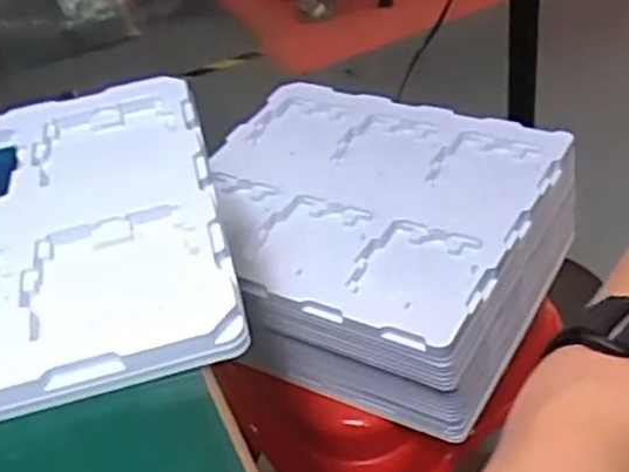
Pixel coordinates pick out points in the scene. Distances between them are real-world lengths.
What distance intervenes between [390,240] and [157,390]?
327 mm

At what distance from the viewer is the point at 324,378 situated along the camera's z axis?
67.8 cm

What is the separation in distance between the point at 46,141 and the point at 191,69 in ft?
5.88

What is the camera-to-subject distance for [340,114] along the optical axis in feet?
2.69

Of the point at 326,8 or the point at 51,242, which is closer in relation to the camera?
the point at 51,242

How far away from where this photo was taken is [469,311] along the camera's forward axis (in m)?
0.59

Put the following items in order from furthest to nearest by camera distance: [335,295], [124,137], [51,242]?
[335,295]
[124,137]
[51,242]

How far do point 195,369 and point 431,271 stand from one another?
29.2 centimetres

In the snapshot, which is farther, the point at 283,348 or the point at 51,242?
the point at 283,348

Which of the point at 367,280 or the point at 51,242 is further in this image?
the point at 367,280

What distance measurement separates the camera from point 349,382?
661mm

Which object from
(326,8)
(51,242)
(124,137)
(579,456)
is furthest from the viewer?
(326,8)

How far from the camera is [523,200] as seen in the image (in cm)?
67.2

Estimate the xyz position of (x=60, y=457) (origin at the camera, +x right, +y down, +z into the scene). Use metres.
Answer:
(-0.112, 0.098, 0.360)

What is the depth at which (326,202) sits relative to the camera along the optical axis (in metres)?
0.72

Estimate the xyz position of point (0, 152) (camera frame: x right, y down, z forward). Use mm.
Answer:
(-212, -57, 553)

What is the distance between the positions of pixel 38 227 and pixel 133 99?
14.7 centimetres

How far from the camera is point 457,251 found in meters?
0.65

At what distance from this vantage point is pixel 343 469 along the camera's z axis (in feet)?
2.28

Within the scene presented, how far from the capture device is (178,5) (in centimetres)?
253.8

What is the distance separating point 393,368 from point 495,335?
0.09m

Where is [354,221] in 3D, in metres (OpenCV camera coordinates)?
(0.035, -0.013, 0.695)

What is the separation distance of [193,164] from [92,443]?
0.641 ft
